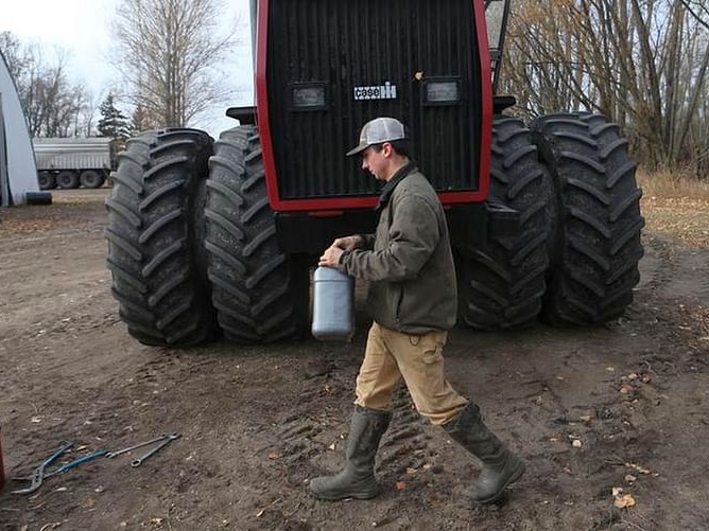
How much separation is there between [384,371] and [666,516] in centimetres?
129

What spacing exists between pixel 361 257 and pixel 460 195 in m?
1.22

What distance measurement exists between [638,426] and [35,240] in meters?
12.6

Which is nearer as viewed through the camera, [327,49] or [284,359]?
[327,49]

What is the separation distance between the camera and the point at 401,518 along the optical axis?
2875mm

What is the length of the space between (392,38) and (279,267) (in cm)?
153

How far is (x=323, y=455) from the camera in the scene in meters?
3.47

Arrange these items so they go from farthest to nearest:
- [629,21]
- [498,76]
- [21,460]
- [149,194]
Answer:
[629,21] > [498,76] > [149,194] > [21,460]

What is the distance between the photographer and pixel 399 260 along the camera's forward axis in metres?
2.75

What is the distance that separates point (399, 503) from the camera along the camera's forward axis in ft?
9.81

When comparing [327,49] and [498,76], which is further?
[498,76]

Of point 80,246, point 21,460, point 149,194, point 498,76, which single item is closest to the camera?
point 21,460

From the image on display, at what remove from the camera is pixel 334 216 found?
395 centimetres

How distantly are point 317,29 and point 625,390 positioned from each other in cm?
274

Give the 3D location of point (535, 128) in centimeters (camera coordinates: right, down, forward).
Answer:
(133, -101, 512)

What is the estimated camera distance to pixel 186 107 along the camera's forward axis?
41324 mm

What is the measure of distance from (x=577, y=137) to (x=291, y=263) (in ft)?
7.10

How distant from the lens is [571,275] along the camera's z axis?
471cm

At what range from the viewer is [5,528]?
297 cm

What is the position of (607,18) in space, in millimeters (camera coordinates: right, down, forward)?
(9015, -8807, 24671)

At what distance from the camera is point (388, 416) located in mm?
3138

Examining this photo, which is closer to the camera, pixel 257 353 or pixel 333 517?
pixel 333 517

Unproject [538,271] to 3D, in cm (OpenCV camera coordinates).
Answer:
(121, 4, 457)
